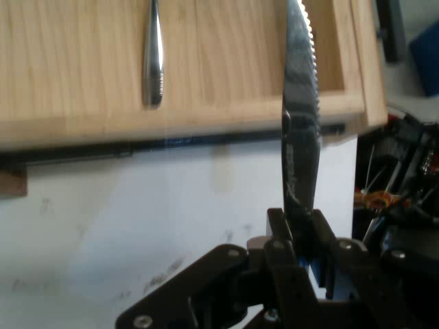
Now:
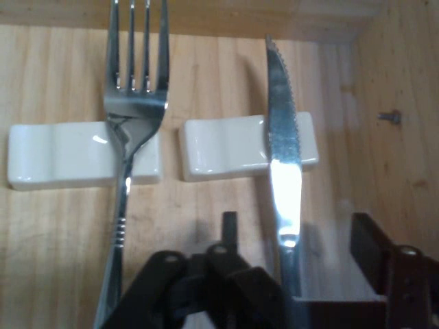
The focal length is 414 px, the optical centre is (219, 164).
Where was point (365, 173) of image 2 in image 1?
out of view
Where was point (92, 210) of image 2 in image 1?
out of view
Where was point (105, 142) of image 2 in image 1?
out of view
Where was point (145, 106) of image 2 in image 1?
out of view
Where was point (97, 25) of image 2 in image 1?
out of view
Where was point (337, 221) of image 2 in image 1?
out of view
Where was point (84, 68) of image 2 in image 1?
out of view
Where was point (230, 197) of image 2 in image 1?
out of view
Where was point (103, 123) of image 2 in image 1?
out of view
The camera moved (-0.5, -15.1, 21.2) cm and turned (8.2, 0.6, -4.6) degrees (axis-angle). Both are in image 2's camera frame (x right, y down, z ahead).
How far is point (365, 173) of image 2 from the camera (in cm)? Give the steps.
Match in image 1: out of view, so can't triangulate
Depth by eye ≈ 24.1 cm
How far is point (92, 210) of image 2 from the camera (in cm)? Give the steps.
Match in image 1: out of view, so can't triangulate
Depth by eye ≈ 22.0 cm
